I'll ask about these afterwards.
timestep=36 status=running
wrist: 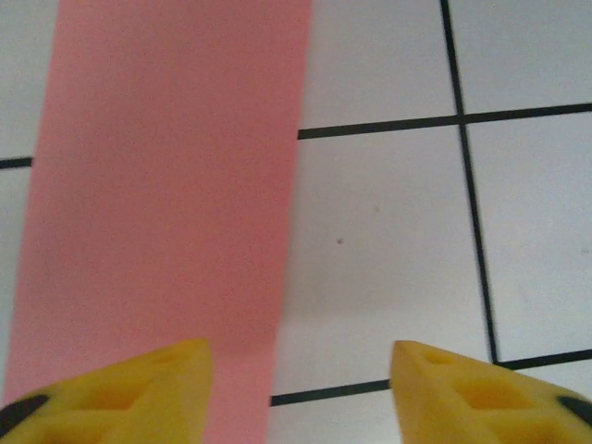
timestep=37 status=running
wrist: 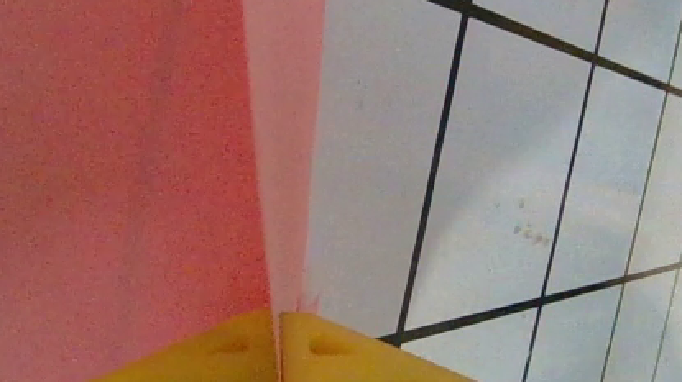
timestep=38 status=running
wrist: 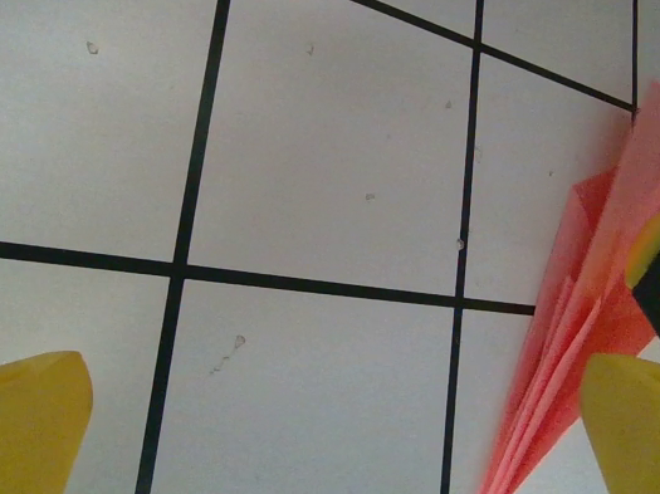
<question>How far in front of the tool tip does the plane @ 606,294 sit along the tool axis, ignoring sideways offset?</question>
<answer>10.2 centimeters</answer>
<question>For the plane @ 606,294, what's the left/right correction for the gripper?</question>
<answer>right by 11.7 centimeters</answer>
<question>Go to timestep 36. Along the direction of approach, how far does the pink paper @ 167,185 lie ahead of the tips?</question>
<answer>6.2 centimeters</answer>
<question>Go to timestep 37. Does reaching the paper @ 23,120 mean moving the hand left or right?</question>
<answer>left</answer>
